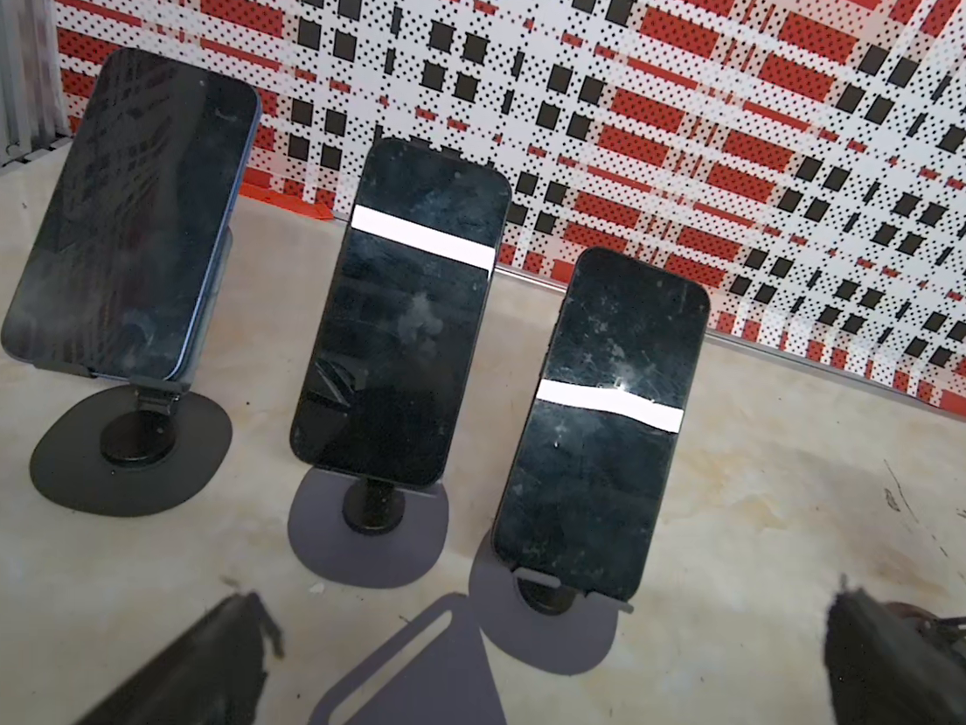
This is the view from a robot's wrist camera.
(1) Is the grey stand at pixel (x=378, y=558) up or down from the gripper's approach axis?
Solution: down
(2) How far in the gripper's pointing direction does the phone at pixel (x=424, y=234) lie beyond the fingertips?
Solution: 0.203 metres
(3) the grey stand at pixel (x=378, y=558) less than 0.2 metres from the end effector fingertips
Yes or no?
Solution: no
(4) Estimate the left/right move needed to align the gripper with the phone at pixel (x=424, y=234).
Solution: left 0.054 metres
